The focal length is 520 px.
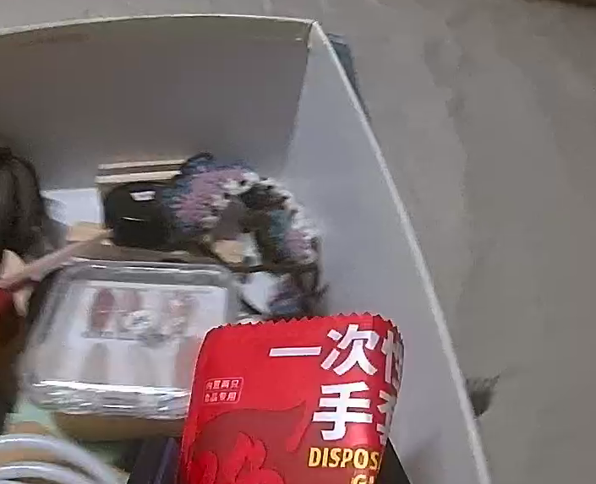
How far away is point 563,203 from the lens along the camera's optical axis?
391 millimetres

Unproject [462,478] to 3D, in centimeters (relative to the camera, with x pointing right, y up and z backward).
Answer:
(4.6, -6.3, -12.9)

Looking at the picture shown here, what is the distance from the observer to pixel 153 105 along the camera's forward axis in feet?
0.847

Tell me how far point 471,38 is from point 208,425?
21.94 inches

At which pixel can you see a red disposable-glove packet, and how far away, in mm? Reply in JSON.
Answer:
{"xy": [292, 462], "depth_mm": 95}

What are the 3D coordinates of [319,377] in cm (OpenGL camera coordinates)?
(0.4, -2.7, -10.2)

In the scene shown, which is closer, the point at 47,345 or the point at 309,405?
the point at 309,405

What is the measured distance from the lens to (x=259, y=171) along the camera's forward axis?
298mm

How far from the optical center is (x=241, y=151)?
0.946 feet

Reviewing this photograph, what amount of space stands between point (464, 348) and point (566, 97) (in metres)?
0.375

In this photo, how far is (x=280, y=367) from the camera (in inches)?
4.22

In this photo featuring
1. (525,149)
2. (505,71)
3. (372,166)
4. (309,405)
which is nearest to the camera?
(309,405)

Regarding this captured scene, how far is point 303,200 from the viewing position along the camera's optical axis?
26.7cm

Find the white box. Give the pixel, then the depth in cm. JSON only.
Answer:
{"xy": [351, 133], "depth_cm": 21.1}

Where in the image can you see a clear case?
[131, 344]

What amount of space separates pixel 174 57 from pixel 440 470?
21.2 centimetres

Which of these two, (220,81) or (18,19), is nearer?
(220,81)

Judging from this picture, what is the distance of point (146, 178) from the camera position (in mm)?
273

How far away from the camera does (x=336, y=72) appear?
0.736 feet
